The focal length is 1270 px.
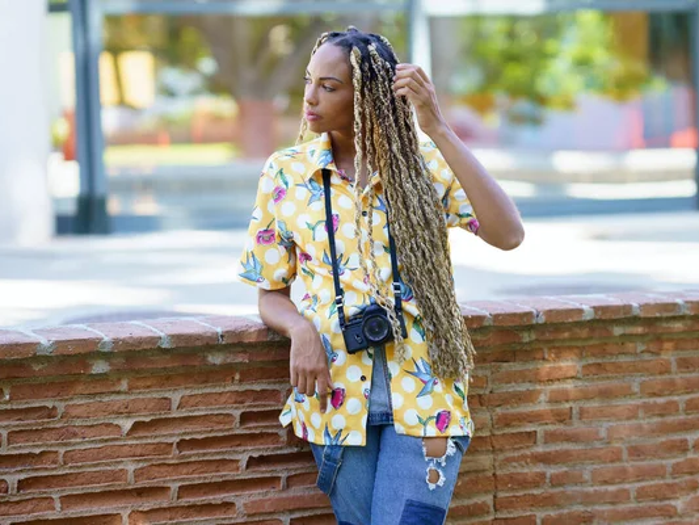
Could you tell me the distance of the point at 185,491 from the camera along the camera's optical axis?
424 centimetres

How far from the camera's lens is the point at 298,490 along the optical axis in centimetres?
436

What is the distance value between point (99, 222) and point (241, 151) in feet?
5.60

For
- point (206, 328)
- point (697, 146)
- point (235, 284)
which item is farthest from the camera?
point (697, 146)

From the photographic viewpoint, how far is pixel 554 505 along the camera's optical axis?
473cm

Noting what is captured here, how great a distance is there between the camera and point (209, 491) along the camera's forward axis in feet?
14.0

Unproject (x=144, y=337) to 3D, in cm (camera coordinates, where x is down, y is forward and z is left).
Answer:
(24, 406, 65)

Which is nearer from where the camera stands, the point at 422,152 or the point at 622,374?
the point at 422,152

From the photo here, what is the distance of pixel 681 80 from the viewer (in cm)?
1290

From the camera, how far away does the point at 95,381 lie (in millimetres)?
4088

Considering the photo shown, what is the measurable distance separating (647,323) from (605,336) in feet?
0.59

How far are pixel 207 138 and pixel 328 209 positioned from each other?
8660mm

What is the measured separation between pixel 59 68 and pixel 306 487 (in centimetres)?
770

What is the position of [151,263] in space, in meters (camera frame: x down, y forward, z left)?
(0.00, 9.14, 1.42)

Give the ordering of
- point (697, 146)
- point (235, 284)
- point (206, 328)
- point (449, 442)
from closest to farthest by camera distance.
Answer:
point (449, 442), point (206, 328), point (235, 284), point (697, 146)

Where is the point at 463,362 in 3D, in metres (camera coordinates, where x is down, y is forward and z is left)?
(0.28, 3.55, -0.32)

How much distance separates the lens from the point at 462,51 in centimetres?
1248

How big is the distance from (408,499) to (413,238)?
2.33ft

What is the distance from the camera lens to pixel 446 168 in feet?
12.0

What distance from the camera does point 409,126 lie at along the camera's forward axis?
11.8 ft

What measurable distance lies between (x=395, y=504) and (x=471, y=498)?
4.16ft

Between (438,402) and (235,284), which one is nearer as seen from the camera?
(438,402)

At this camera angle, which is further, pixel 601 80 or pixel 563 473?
pixel 601 80
